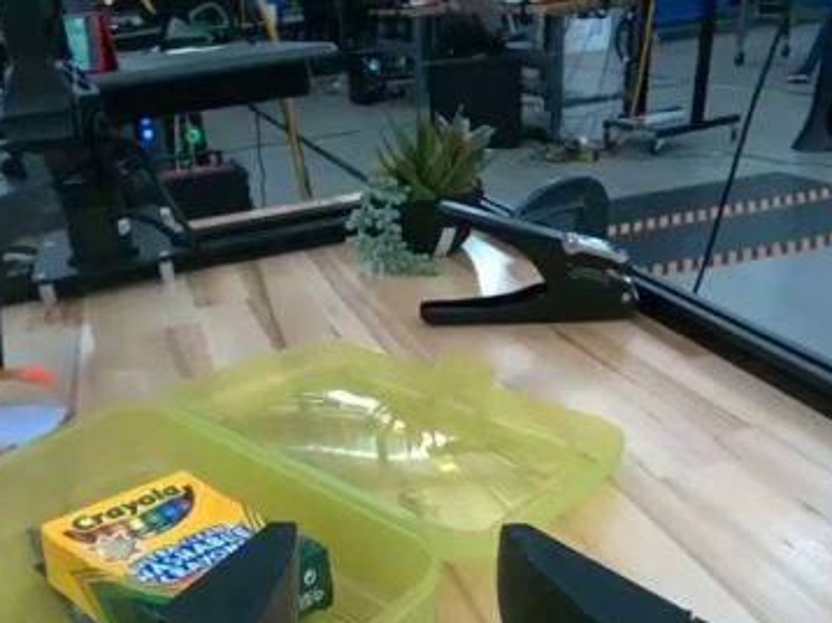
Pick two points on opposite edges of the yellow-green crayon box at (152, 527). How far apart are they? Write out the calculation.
Physical span ≈ 7.4 cm
Edge pixels: (64, 594), (207, 486)
Span in the image = √((207 − 64)² + (594 − 486)²) = 179 px
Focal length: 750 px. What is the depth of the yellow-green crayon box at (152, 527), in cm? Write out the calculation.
Depth = focal length × physical span ÷ span in the image = 750 × 7.4 ÷ 179 = 31.0 cm
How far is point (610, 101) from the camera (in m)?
3.888
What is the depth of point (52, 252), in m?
0.676
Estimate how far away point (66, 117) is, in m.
0.576
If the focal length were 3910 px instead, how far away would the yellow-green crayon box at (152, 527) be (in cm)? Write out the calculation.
Depth = focal length × physical span ÷ span in the image = 3910 × 7.4 ÷ 179 = 161.6 cm
